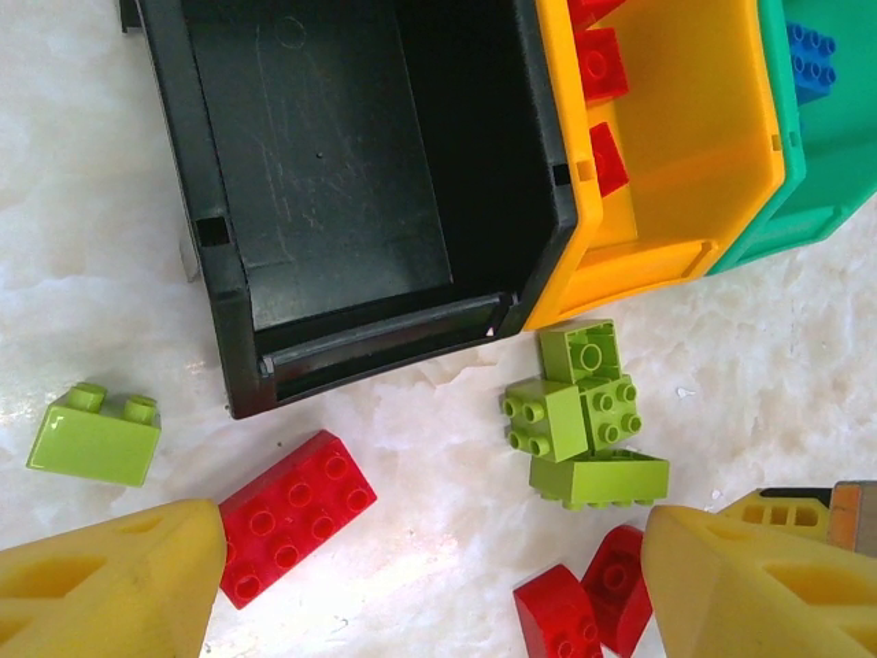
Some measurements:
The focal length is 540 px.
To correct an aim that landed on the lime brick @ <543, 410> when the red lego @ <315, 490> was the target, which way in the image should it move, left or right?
left
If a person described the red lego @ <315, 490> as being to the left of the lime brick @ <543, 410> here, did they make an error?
no
